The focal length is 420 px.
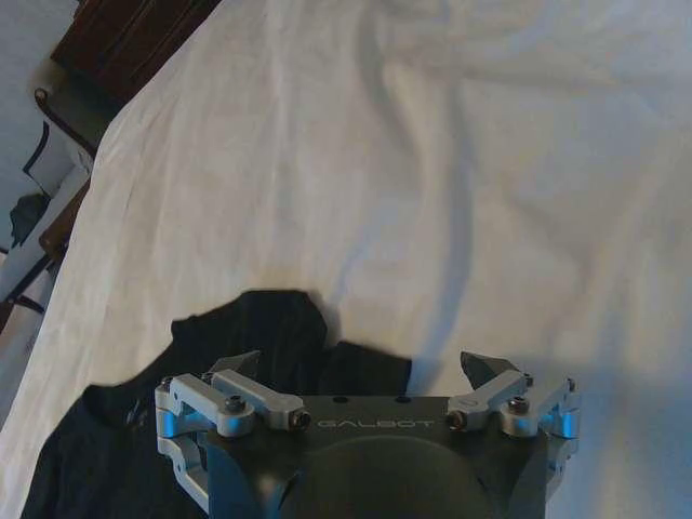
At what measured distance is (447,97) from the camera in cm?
33.9

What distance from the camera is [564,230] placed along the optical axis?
0.238m

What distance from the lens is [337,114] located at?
1.375ft

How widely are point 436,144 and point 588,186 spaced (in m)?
0.117

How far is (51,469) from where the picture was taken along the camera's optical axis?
1.510 feet

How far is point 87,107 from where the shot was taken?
262.4 cm

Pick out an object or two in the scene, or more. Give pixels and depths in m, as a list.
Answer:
- duvet (433, 162): 0.317 m

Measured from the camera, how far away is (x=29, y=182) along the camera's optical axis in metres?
3.375

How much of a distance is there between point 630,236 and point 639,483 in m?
0.115

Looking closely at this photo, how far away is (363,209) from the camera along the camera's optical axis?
0.344 m

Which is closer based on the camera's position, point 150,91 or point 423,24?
point 423,24

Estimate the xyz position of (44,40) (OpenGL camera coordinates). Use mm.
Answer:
(-1918, 1454, -2730)

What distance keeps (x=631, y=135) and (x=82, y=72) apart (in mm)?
3012

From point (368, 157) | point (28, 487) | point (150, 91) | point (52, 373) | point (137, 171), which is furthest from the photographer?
point (150, 91)

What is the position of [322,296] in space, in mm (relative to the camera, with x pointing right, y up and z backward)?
(-14, -26, -338)

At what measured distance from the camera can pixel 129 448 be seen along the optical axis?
1.310 ft

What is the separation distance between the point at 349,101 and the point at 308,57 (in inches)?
5.74

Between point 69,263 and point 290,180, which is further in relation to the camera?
point 69,263
